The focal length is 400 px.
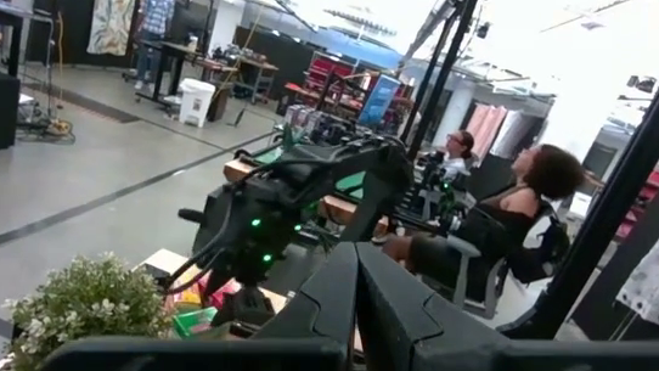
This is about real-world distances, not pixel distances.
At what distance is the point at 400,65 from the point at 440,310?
5.367 meters

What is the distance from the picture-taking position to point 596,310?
3.374 meters

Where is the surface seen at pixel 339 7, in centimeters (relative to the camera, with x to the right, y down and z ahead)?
(13.1, -230.5, 514.8)

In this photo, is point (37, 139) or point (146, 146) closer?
point (37, 139)

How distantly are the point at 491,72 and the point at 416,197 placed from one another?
3731 millimetres

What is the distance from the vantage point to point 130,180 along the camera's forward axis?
3288mm

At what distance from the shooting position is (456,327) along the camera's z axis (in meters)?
0.061

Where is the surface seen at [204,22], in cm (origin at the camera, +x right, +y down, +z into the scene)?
(-167.4, -218.4, 527.0)

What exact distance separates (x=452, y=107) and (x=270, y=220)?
16.334 feet

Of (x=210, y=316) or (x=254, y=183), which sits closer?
(x=254, y=183)

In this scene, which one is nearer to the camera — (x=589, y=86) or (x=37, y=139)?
(x=37, y=139)

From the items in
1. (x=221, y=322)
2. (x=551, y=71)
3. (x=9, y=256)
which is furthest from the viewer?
(x=551, y=71)

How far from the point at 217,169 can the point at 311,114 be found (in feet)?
7.355

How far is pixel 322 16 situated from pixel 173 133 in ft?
8.125

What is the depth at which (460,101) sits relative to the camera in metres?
5.038

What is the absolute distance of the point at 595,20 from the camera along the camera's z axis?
445.9cm

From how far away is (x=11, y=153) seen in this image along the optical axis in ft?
9.927

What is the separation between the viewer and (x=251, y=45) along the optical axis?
561.6 cm

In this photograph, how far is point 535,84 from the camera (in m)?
4.875

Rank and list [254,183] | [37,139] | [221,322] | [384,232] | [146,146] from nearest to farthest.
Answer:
[254,183], [221,322], [384,232], [37,139], [146,146]

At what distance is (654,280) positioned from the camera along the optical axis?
293.5 centimetres

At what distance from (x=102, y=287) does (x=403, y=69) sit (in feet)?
16.975

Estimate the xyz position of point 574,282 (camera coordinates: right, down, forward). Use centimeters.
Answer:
(40.2, 16.0, 64.6)
